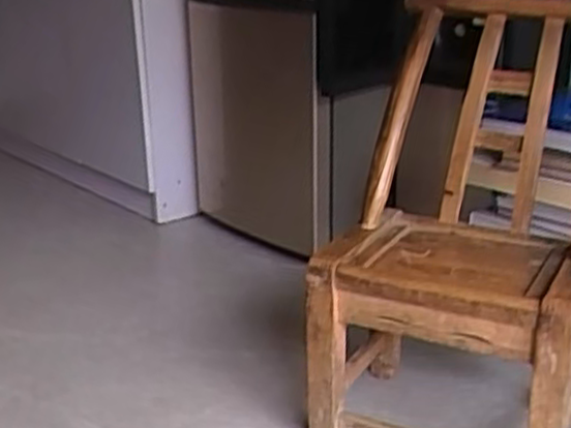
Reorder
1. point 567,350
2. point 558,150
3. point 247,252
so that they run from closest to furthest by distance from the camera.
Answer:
point 567,350 → point 558,150 → point 247,252

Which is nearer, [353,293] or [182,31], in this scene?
[353,293]

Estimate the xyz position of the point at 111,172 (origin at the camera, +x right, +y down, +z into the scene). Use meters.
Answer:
(-0.522, -0.125, 2.449)

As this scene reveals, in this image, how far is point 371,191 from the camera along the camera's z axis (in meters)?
1.22

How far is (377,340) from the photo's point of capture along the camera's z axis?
1.34 meters

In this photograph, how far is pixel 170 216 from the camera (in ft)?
7.54

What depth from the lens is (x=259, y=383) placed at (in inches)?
57.13

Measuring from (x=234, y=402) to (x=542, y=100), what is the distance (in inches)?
28.49

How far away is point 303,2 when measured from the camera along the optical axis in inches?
55.69

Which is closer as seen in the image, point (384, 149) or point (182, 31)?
point (384, 149)

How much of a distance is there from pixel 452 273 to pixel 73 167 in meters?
1.77

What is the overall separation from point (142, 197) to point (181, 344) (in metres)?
0.80

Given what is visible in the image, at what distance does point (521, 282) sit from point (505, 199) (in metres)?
0.38

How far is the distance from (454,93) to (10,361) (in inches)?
41.51

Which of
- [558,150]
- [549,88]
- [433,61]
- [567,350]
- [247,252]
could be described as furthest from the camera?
[247,252]

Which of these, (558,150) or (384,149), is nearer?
(384,149)

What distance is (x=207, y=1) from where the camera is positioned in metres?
1.84

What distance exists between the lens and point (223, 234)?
2.18 metres

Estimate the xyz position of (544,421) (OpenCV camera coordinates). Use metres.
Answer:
(0.338, 0.270, 1.043)

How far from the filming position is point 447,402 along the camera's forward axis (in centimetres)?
138.9

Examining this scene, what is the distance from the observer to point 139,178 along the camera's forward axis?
2.32 metres

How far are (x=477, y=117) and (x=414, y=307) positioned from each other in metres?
0.29

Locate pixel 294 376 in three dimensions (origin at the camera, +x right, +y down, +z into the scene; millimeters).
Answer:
(16, 288, 1427)
